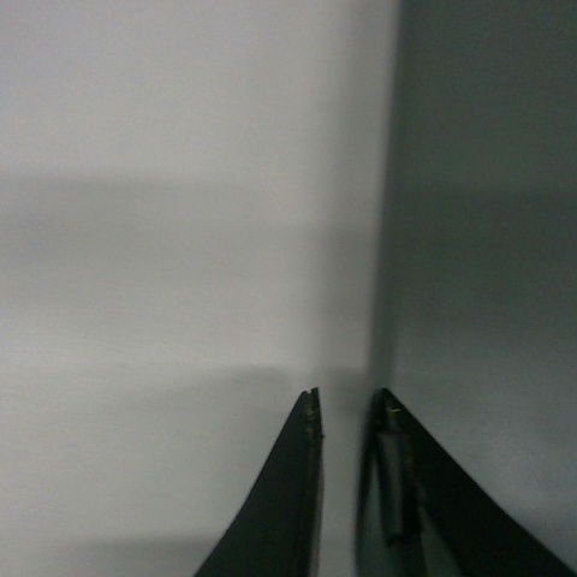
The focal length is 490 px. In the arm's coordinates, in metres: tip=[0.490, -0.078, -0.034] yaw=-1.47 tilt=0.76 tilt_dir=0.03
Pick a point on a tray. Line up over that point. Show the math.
Tray: pixel (528, 241)
Spot straight below the gripper: (335, 405)
Gap right in the picture: about 0.043 m
Gap up in the picture: about 0.034 m
Picture right, in the arm's axes = (cos(yaw), sin(yaw)) = (cos(-1.47), sin(-1.47)) = (0.101, -0.995)
Picture up, in the arm's axes = (-sin(yaw), cos(yaw)) = (0.995, 0.101)
Move = gap right * picture right + gap up * picture up = 0.043 * (0.101, -0.995) + 0.034 * (0.995, 0.101) = (0.038, -0.039) m
Goal = tip + move = (0.490, -0.078) + (0.038, -0.039) = (0.528, -0.117) m
Distance to move = sqrt(0.038^2 + (-0.039)^2) = 0.054 m
Already lined up (within 0.02 m)? 0.054 >= 0.02, so no
